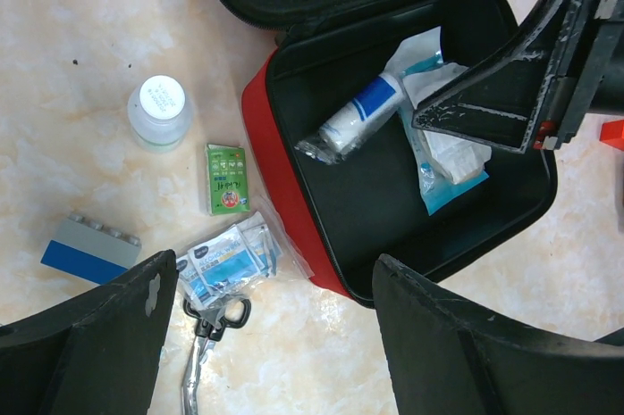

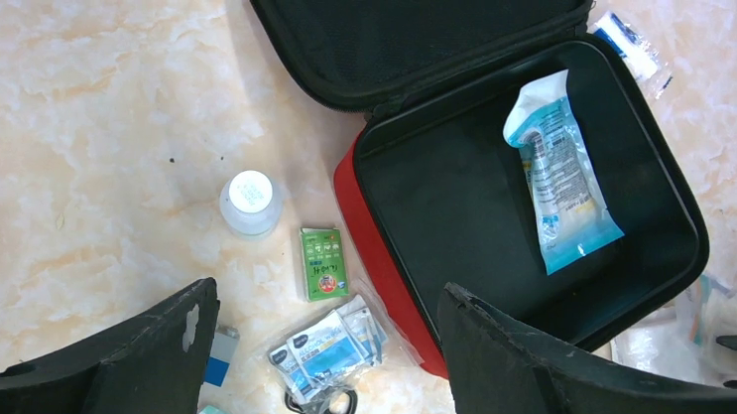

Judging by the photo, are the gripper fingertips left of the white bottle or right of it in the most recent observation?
right
